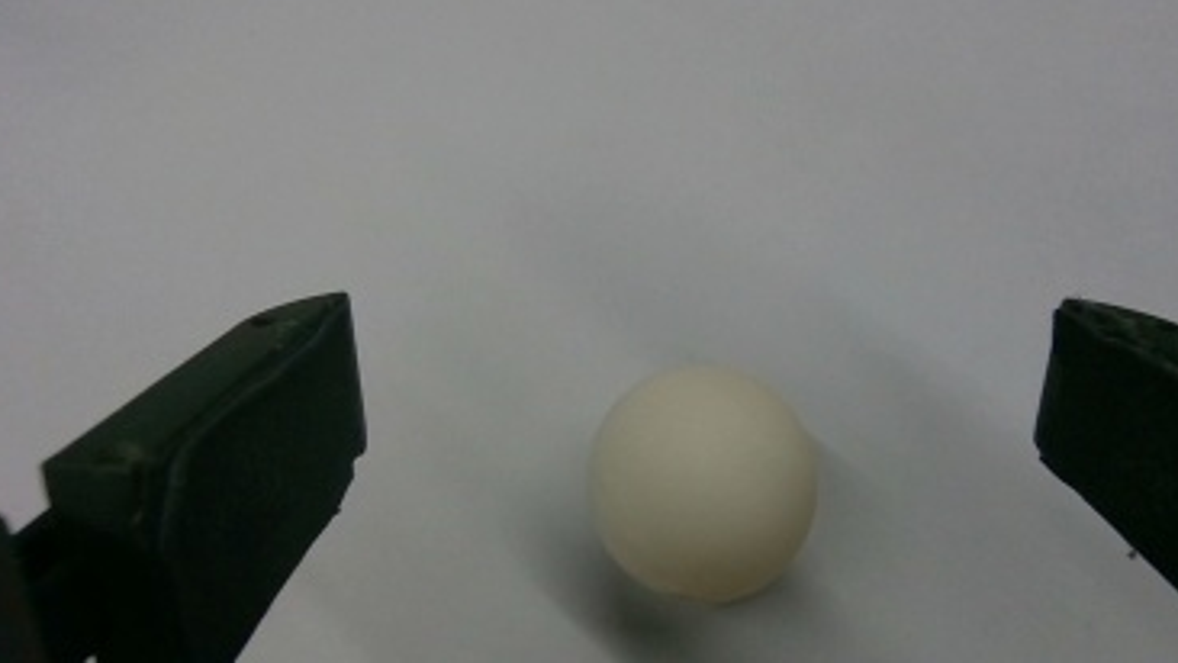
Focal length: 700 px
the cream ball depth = 0.111 metres
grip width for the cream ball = 0.038 metres
